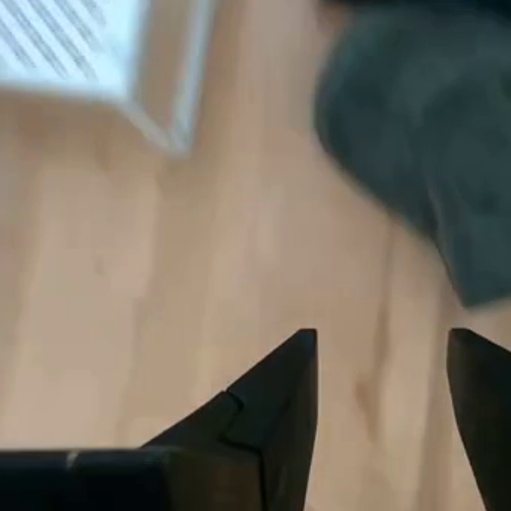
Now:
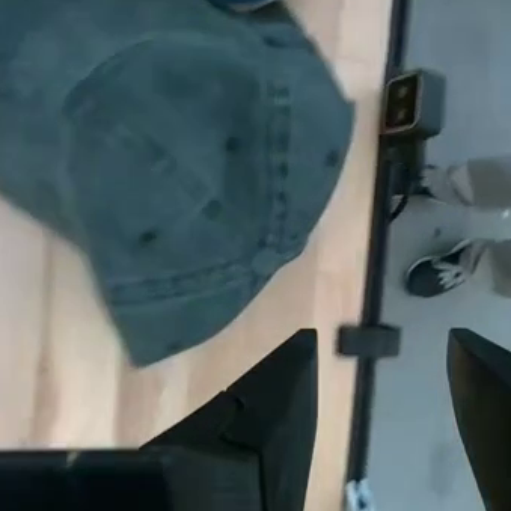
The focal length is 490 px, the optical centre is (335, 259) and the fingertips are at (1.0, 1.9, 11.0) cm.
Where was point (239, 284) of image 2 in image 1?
out of view
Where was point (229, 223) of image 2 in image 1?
out of view
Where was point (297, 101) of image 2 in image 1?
out of view
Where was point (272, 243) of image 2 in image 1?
out of view
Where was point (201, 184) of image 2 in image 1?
out of view
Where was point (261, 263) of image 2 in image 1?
out of view
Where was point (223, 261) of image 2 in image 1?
out of view
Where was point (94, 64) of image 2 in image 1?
[447, 78]
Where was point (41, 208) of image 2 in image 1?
[395, 196]
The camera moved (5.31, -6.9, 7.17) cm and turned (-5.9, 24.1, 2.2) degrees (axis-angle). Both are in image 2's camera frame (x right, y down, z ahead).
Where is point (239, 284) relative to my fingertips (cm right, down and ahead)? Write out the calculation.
Same point in image 1: out of view, so can't triangulate
Estimated depth ~ 29.3 cm
Right of the camera = (x - centre x) * depth / focal length = (239 - 335) * 29.3 / 490 = -5.7 cm
Down from the camera = (y - centre y) * depth / focal length = (284 - 259) * 29.3 / 490 = 1.5 cm
Offset = (right, down, depth) - fingertips = (-5.7, 1.5, 29.3) - (1.0, 1.9, 11.0) = (-6.7, -0.4, 18.3) cm
Between the fingers? no
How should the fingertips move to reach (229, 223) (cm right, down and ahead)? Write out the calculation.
Same point in image 1: out of view, so can't triangulate
Estimated depth ~ 28.4 cm
Right of the camera = (x - centre x) * depth / focal length = (229 - 335) * 28.4 / 490 = -6.1 cm
Down from the camera = (y - centre y) * depth / focal length = (223 - 259) * 28.4 / 490 = -2.1 cm
Offset = (right, down, depth) - fingertips = (-6.1, -2.1, 28.4) - (1.0, 1.9, 11.0) = (-7.1, -4.0, 17.4) cm
Between the fingers? no
